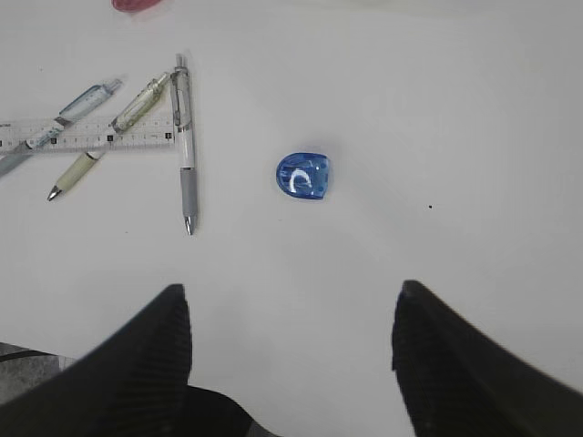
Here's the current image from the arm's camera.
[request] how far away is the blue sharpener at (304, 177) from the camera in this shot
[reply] In camera coordinates, the blue sharpener at (304, 177) has a depth of 13.7 inches.
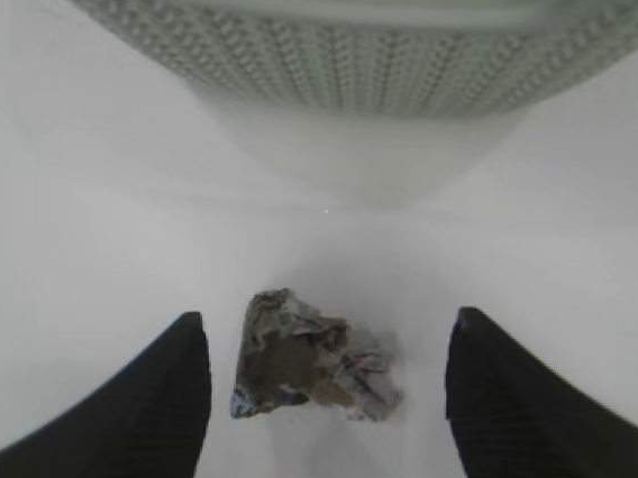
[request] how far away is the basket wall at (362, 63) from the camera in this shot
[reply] In camera coordinates, the basket wall at (362, 63) has a depth of 4.3 inches.
